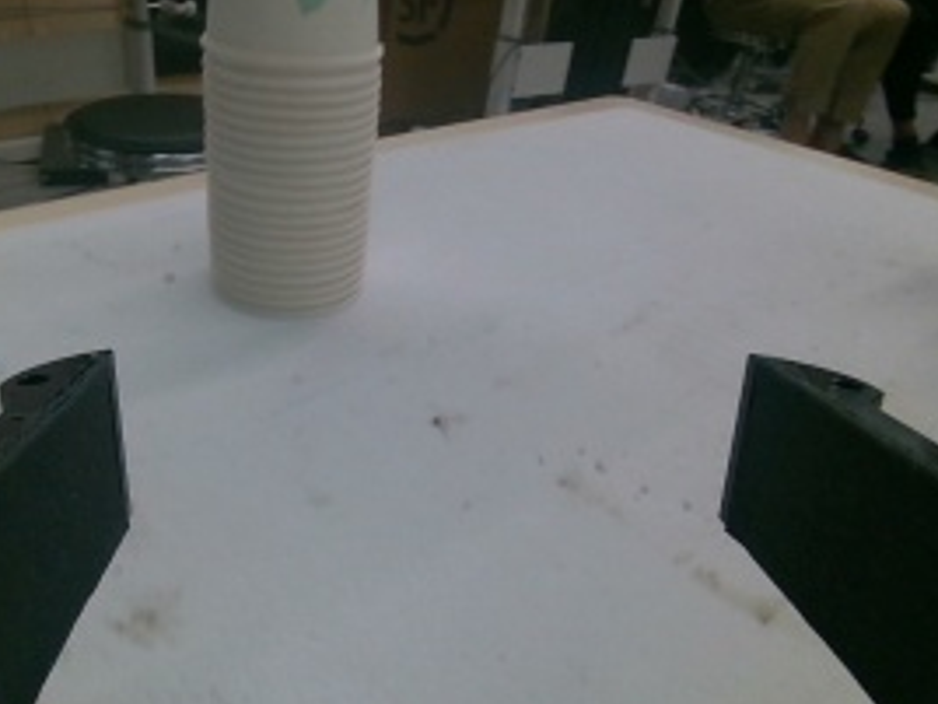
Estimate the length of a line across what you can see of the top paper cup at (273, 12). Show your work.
Real size ~ 6.2 cm
Opposite edges: (208, 12), (376, 12)
Size in pixels = 376 - 208 = 168 px
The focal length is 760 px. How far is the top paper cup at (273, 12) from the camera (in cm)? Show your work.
Distance from the camera = focal length * real size / size in pixels = 760 * 6.2 / 168 = 28.0 cm
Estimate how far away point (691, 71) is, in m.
2.985
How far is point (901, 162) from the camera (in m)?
2.712
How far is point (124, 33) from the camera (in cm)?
177.6
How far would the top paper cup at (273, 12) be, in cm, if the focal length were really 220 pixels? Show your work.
Distance from the camera = focal length * real size / size in pixels = 220 * 6.2 / 168 = 8.1 cm
